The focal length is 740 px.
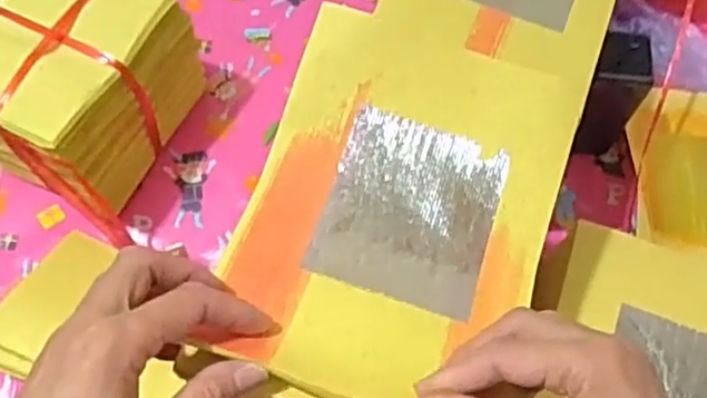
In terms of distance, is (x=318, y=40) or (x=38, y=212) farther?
(x=38, y=212)

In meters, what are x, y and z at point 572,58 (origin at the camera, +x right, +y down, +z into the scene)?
(0.155, -0.099, 0.516)

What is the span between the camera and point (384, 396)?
1.128 feet

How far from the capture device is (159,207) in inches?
26.53

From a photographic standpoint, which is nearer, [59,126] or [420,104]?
[420,104]

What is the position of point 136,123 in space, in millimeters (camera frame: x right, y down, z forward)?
(-180, -63, 621)

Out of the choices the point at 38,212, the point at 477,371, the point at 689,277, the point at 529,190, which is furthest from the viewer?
the point at 38,212

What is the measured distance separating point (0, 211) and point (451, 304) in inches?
18.10

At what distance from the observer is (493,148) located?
423mm

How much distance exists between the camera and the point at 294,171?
416 millimetres

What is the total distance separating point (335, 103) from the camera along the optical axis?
1.393ft

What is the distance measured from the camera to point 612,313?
0.49 meters

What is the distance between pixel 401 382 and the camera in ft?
1.15

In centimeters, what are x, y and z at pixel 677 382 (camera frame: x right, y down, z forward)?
(21.6, 12.2, 47.9)

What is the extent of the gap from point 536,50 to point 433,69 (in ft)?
0.41

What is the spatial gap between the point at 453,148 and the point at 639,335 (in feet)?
0.63

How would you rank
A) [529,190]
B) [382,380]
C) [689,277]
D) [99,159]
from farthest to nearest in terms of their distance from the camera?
[99,159]
[689,277]
[529,190]
[382,380]

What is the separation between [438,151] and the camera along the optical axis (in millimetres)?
422

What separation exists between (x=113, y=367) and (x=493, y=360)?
0.15 m

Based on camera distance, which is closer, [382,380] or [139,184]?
[382,380]

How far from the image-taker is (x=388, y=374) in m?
0.35

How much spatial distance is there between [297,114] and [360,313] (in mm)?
124

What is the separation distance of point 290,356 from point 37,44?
36.3 cm
